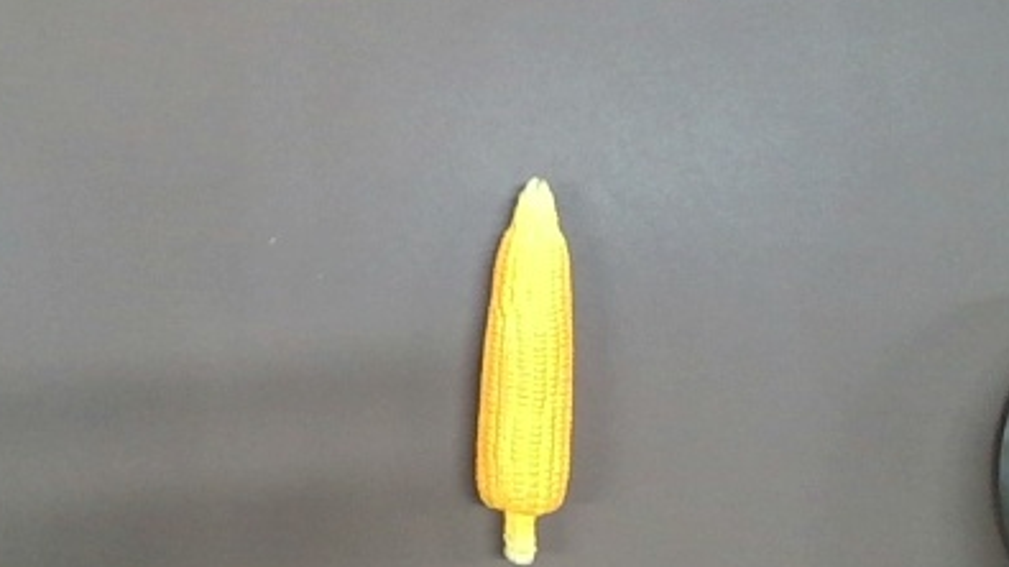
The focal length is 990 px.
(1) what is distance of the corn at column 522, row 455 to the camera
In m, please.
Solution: 0.523 metres
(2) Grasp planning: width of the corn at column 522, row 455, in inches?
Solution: 1.8 inches
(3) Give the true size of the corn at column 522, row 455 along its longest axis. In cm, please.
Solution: 20.6 centimetres
